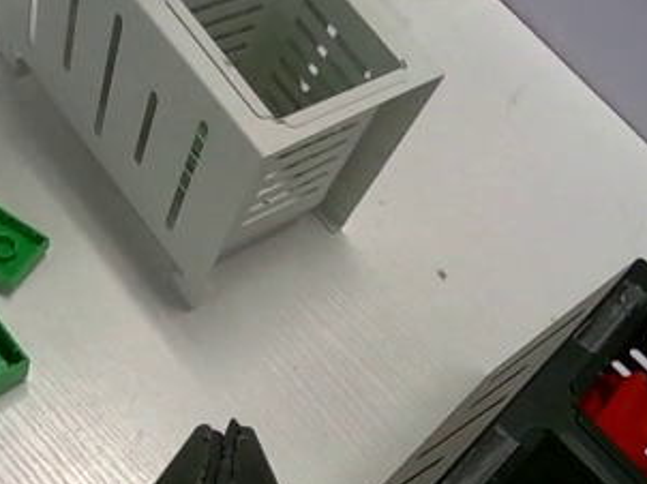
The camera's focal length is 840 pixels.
Find which of the spot at (9, 228) and the spot at (583, 425) lies farther from the camera. -> The spot at (9, 228) sits farther back.
need distance the spot at (461, 247) to the spot at (303, 255)
Give it in inches. -> It comes to 4.0 inches.
Depth reading at the spot at (67, 46)? Give it in inches. -> Roughly 16.0 inches from the viewpoint.
Out of the spot at (303, 255) and the spot at (202, 258), which one is the farther away? -> The spot at (303, 255) is farther.
Estimate how far from the lens the spot at (176, 217) is. Give it in inches. -> Estimated at 15.6 inches.
From where this photo was taken, how far away is the spot at (461, 247)? Give it in inches. -> Roughly 20.1 inches.
Could you work out the distance between the spot at (67, 46) and the spot at (176, 217)? Give it in inches. -> About 3.9 inches.
